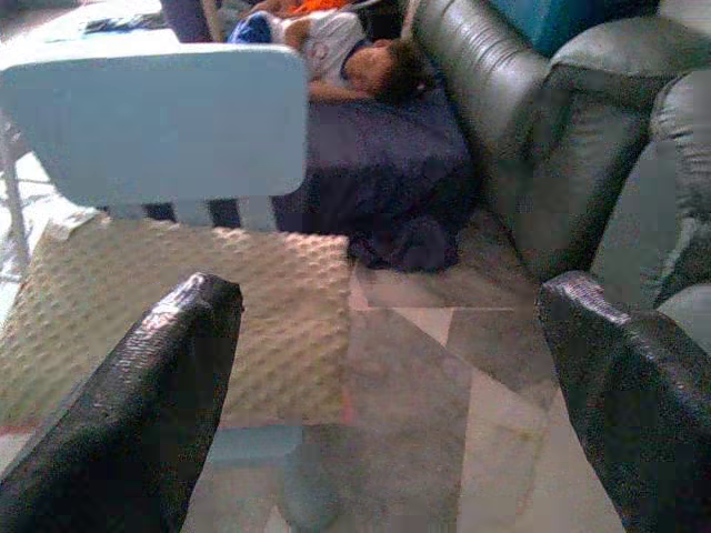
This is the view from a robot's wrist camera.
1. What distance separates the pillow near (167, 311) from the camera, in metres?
Its depth is about 0.077 m.
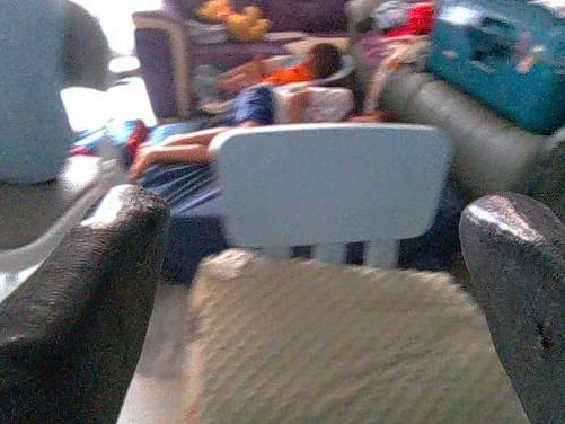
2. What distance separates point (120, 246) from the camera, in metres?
Its depth is about 0.076 m.
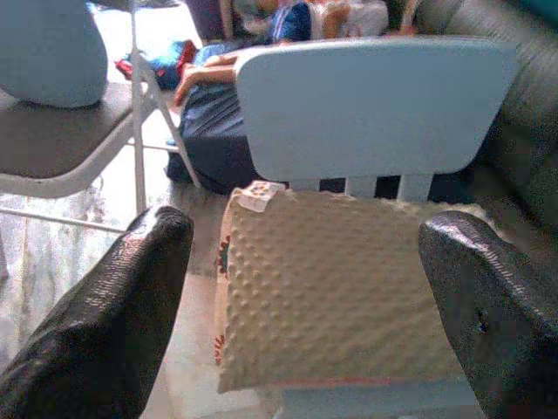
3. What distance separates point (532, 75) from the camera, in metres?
Its depth is about 0.870 m.
